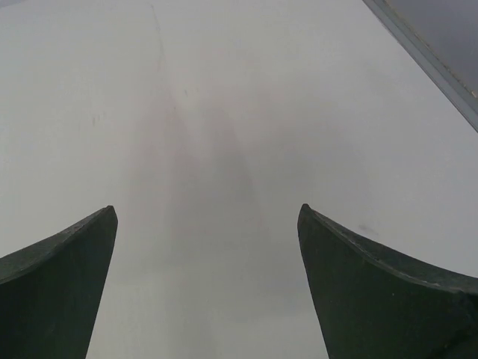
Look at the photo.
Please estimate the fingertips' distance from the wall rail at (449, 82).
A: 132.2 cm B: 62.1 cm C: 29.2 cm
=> C
